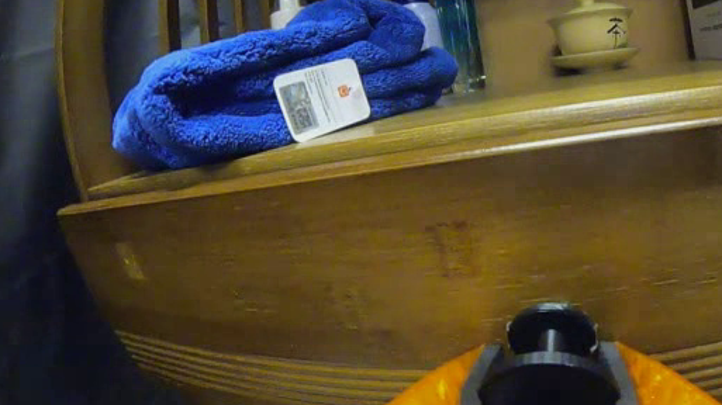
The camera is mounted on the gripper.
Input: What's the camera's distance to the point at x=404, y=220 in mm?
Output: 147 millimeters
Input: What's the camera's distance to the little cup at x=593, y=30 in mm?
Output: 344 millimeters
Input: What's the camera's distance to the blue towel at x=262, y=72 in mm?
Output: 205 millimeters
Input: What's the camera's distance to the drawer at x=566, y=238 in mm?
Output: 126 millimeters
Input: What's the camera's distance to the point at x=404, y=286 in mm?
Output: 156 millimeters
Input: What's the camera's distance to the point at x=446, y=265 in mm?
Output: 146 millimeters
